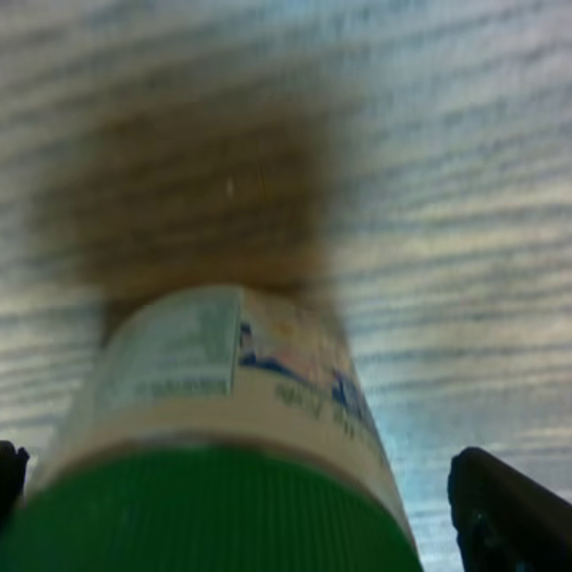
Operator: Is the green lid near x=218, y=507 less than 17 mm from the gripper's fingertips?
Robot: No
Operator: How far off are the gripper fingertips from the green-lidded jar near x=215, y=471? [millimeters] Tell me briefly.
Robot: From the fingertips, the distance to the green-lidded jar near x=215, y=471 comes to 26 mm.
